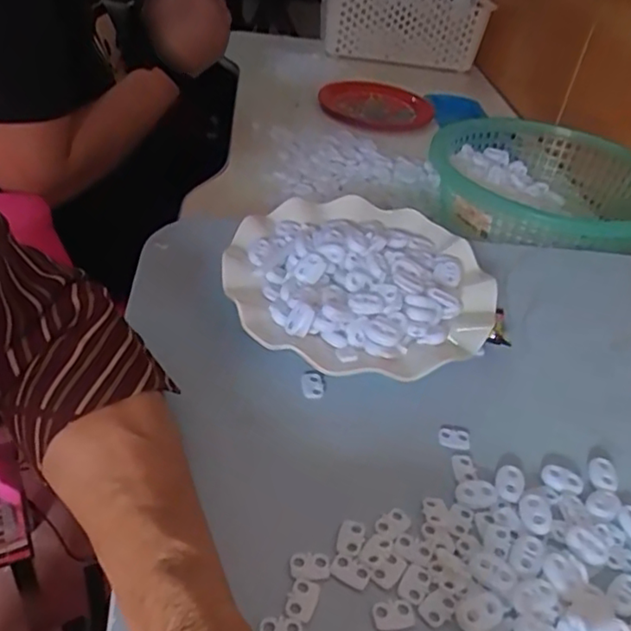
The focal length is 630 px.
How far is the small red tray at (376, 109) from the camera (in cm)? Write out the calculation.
Endpoints: (318, 97), (434, 114)
Real span ≈ 17.6 cm
Span in pixels = √((434 − 318)² + (114 − 97)²) = 117 px
Distance = focal length × real span ÷ span in pixels = 630 × 17.6 ÷ 117 = 94.8 cm
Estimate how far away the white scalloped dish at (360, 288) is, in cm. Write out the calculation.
Endpoints: (222, 273), (498, 297)
Real span ≈ 19.2 cm
Span in pixels = √((498 − 222)² + (297 − 273)²) = 277 px
Distance = focal length × real span ÷ span in pixels = 630 × 19.2 ÷ 277 = 43.7 cm
